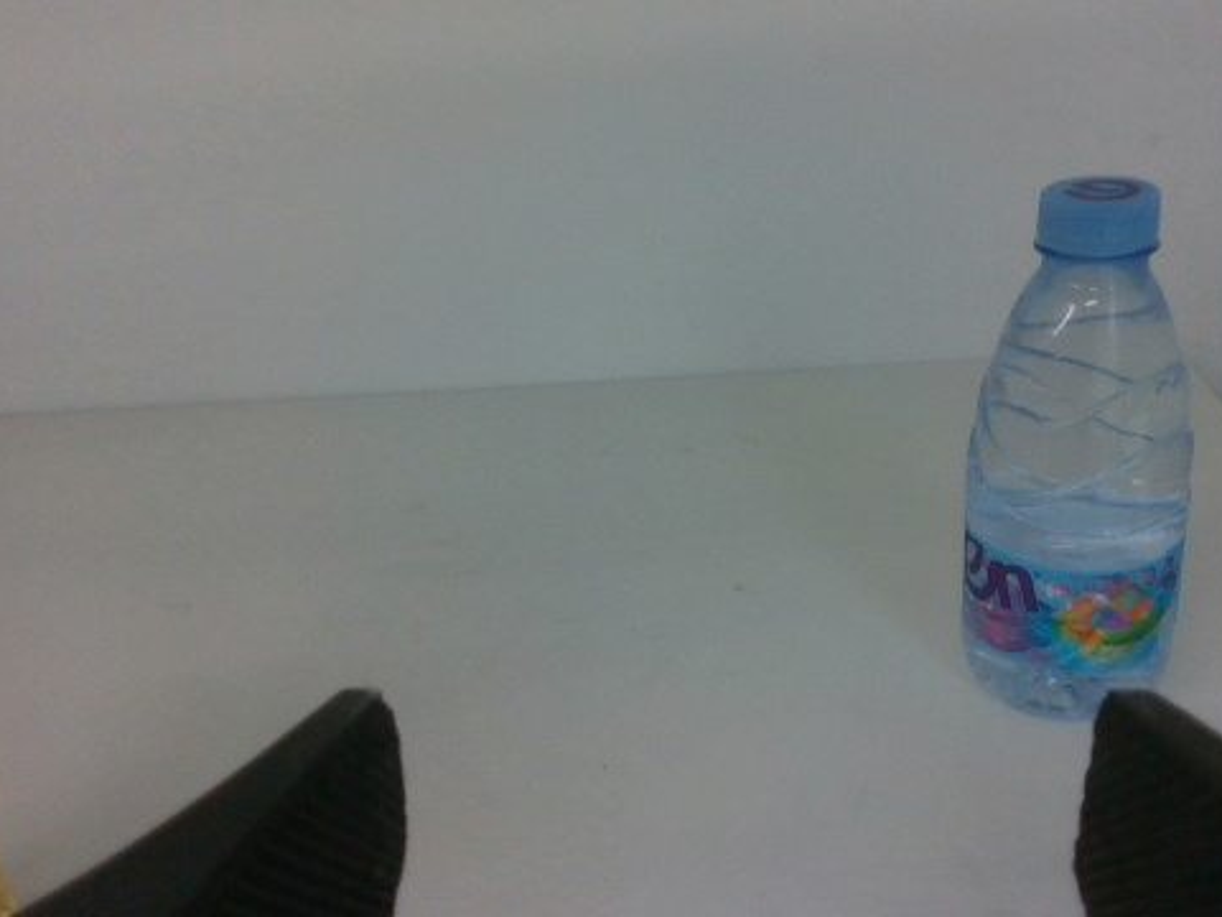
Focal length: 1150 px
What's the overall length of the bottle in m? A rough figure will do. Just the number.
0.17

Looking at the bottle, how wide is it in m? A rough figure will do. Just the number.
0.06

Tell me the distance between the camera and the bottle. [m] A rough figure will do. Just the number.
0.33

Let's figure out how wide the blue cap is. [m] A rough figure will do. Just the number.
0.03

